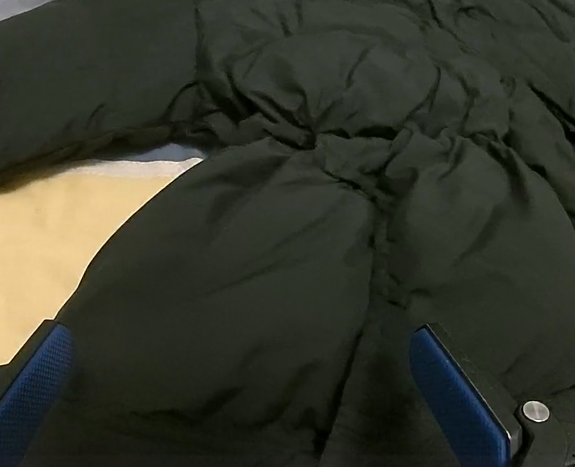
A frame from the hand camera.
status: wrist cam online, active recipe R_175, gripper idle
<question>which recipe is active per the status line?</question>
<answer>The active recipe is R_175.</answer>
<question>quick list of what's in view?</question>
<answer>dark puffy garment, pale yellow surface, two blue gripper fingers</answer>
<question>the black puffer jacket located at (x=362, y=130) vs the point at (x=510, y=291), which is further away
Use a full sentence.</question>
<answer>Measured from the camera, the farther of the black puffer jacket located at (x=362, y=130) and the point at (x=510, y=291) is the black puffer jacket located at (x=362, y=130).</answer>
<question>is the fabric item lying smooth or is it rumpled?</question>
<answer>It's rumpled, with creases and folds across it.</answer>
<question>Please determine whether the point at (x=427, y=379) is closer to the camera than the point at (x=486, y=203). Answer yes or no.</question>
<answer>yes</answer>
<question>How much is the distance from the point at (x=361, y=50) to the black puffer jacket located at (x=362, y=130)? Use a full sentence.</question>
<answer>The actual distance between the point at (x=361, y=50) and the black puffer jacket located at (x=362, y=130) is close to 6.2 centimeters.</answer>
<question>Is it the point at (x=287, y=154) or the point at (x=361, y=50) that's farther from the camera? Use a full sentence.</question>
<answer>Given the point at (x=287, y=154) and the point at (x=361, y=50), the farther one from the lens is the point at (x=361, y=50).</answer>
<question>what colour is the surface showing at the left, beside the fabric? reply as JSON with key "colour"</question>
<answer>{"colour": "pale yellow"}</answer>
